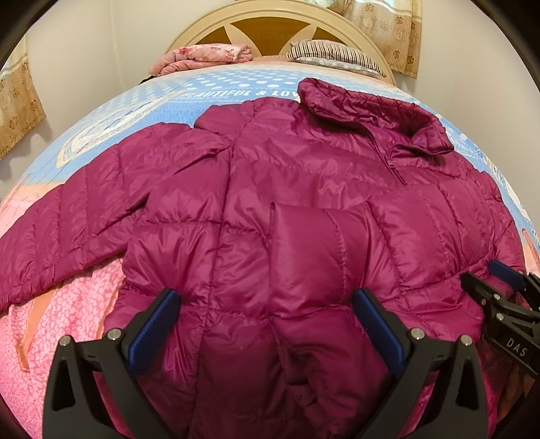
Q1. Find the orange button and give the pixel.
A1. I can't spot any orange button.

Q2. Find the jacket. Give the pixel, then the depth in inches.
A2. column 287, row 209, 4.5 in

Q3. From where this photo was taken, how far away is point column 248, row 212 in inches?
A3. 4.7 in.

